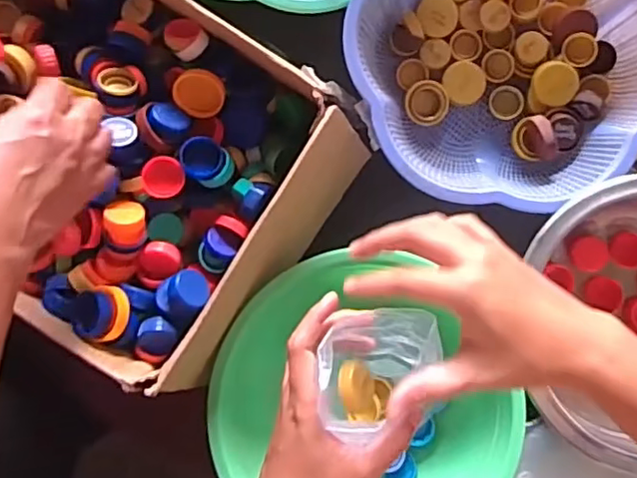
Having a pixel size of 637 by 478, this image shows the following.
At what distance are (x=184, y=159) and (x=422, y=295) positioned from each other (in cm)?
24.1

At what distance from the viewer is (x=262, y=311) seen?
50.2cm

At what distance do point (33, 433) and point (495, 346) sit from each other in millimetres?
415

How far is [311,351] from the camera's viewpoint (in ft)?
1.254

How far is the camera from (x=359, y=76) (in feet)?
1.598

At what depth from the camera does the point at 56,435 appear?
1.878 feet

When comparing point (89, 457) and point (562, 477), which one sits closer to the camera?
point (562, 477)

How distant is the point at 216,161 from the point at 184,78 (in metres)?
0.071

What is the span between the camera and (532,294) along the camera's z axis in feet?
1.076

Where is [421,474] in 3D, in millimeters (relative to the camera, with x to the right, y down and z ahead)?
(89, 194, 540)

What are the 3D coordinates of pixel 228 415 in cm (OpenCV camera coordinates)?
(-6.6, 13.1, 49.8)

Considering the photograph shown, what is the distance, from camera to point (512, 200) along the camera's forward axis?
486mm

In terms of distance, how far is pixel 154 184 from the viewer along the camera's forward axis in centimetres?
48.8

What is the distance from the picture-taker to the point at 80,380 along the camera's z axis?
1.914 ft

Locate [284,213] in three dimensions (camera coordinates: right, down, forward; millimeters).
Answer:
(-24, -22, 470)

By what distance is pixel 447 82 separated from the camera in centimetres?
54.2

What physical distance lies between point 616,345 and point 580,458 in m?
0.235

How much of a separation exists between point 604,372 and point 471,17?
1.130ft

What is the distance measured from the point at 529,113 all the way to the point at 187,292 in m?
0.330
